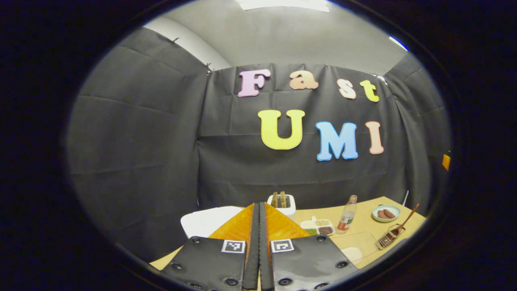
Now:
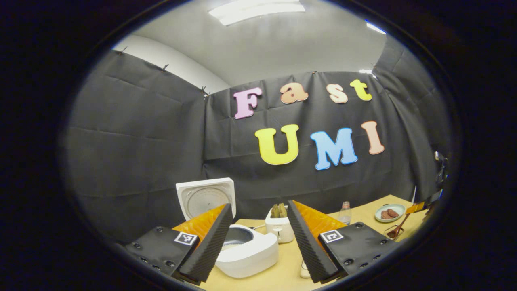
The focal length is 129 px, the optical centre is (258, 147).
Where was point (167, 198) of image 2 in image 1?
[153, 177]
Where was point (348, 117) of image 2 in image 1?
[354, 113]
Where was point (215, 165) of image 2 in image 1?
[209, 143]
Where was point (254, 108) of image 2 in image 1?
[260, 88]
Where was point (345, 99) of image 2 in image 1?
[353, 96]
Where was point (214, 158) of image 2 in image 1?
[209, 135]
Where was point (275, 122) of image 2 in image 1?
[280, 105]
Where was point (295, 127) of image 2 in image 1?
[302, 113]
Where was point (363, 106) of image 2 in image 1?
[370, 106]
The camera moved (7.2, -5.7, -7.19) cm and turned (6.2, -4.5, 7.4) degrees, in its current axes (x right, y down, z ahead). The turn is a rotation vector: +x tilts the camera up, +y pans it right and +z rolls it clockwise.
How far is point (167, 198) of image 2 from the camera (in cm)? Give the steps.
In image 1: (153, 177)
Lens distortion: too large to triangulate
Depth ~ 69.3 cm
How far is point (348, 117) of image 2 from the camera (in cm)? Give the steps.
In image 1: (354, 113)
Lens distortion: too large to triangulate
Depth ~ 89.0 cm
